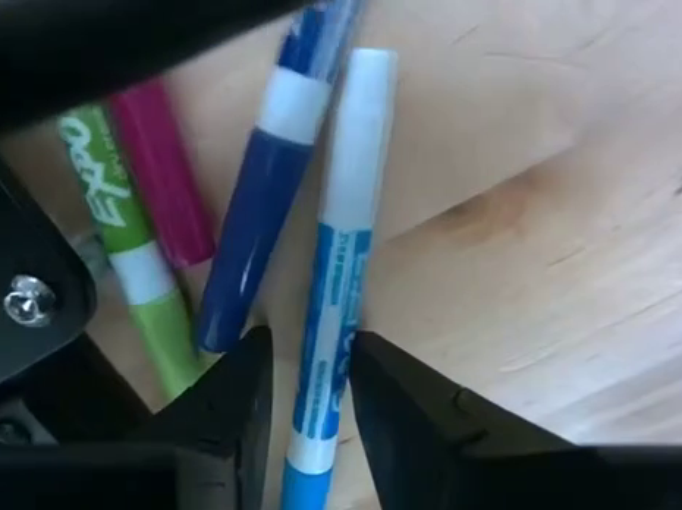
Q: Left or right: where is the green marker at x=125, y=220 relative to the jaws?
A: Left.
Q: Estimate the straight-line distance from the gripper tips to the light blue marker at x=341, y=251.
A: Approximately 2.8 centimeters.
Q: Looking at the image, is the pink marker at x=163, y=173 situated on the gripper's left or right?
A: I'm going with left.
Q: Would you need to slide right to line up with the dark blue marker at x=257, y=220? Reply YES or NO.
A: NO
